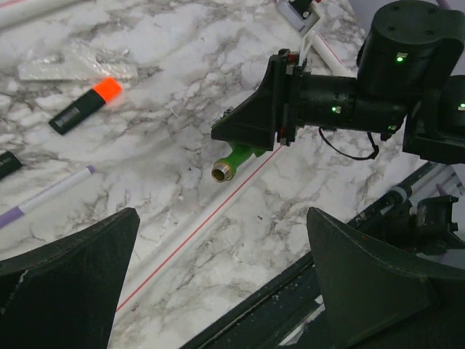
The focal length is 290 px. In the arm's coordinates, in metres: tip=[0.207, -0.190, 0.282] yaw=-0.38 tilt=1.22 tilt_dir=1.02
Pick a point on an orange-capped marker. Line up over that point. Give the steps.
Orange-capped marker: pixel (107, 89)
Spot straight below the gripper: (147, 247)
Offset right in the image ≈ -0.076 m
Offset up in the image ≈ 0.212 m
Image right, in the arm's axes = (cos(yaw), sin(yaw)) = (cos(-0.38), sin(-0.38)) = (0.929, -0.371)
Image up, in the arm's axes = (-sin(yaw), cos(yaw)) = (0.371, 0.929)
Move = offset right · image right + offset up · image up = -0.076 · (0.929, -0.371) + 0.212 · (0.371, 0.929) = (0.008, 0.225) m
Target = tip + move = (0.207, -0.190) + (0.008, 0.225) = (0.215, 0.035) m
Distance to move = √(0.008² + 0.225²) = 0.225 m
Lined up to begin with (within 0.02 m)? 0.225 ≥ 0.02, so no
